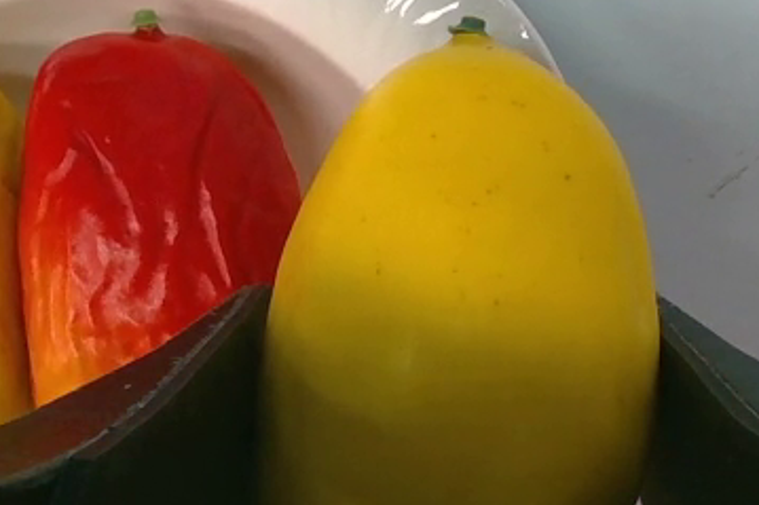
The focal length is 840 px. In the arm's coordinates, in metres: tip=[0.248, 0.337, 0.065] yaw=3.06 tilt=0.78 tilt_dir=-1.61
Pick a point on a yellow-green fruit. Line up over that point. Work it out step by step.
Yellow-green fruit: pixel (466, 337)
Where the gripper would land: (438, 293)
Error right in the image ≈ 0.007 m
Error up in the image ≈ 0.005 m, after correcting for the viewing angle (in raw pixels, the point is below the landing spot)
Image right, in the arm's axes = (cos(yaw), sin(yaw)) = (cos(3.06), sin(3.06)) = (-0.997, 0.082)
Image up, in the arm's axes = (-sin(yaw), cos(yaw)) = (-0.082, -0.997)
Move = error right · image right + error up · image up = 0.007 · (-0.997, 0.082) + 0.005 · (-0.082, -0.997) = (-0.007, -0.004) m
Goal = tip + move = (0.248, 0.337) + (-0.007, -0.004) = (0.241, 0.333) m
Length of the move = √((-0.007)² + (-0.004)²) = 0.008 m
Lined up already (within 0.02 m)? 0.008 < 0.02, so yes
